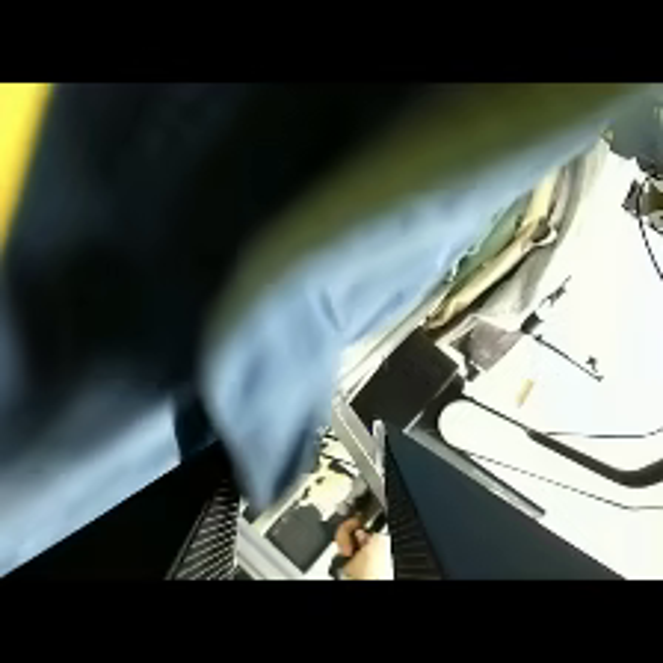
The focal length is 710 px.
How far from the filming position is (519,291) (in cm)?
93.0

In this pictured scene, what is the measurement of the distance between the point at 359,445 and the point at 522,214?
39.3 centimetres

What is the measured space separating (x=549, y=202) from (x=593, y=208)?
0.076m

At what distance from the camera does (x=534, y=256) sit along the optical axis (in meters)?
0.897

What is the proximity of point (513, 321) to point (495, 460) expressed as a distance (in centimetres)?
24.6

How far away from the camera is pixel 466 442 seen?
0.787 metres

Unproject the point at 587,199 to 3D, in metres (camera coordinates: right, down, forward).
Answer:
(0.331, -0.171, 0.843)

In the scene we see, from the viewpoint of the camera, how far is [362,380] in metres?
0.780

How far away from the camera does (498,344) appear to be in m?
3.199

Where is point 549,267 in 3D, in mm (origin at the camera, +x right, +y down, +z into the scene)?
(302, -95, 893)

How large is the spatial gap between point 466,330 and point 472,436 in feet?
0.812

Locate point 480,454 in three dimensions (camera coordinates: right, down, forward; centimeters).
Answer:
(19.2, 12.4, 79.0)

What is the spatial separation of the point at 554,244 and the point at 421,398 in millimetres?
268

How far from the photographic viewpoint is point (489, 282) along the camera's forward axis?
93.8 centimetres

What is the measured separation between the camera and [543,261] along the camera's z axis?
2.930 ft

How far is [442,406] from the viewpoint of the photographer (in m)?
0.787

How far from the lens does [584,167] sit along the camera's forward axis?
81.7cm
